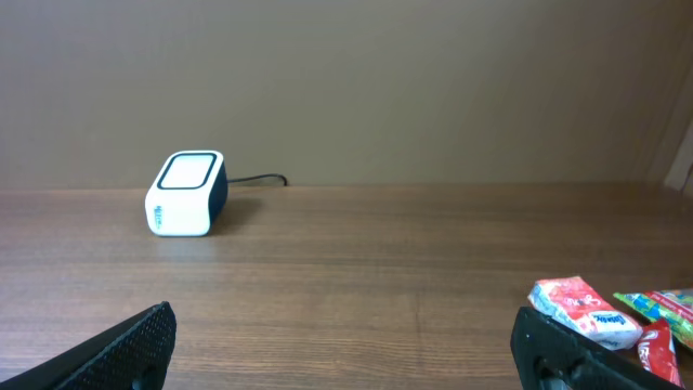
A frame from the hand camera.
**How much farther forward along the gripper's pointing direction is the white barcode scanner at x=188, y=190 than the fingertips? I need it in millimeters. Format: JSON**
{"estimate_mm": 369}

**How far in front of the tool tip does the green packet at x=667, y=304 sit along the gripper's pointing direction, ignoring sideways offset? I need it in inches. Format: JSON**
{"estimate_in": 6.9}

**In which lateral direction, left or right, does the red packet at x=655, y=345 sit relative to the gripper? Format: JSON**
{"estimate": "right"}

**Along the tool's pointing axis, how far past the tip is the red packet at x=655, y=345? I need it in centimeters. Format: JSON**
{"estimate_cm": 14.0}

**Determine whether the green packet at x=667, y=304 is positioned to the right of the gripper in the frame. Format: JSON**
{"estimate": true}

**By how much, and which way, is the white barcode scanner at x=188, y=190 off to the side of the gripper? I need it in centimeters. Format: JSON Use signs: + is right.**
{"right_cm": -21.6}

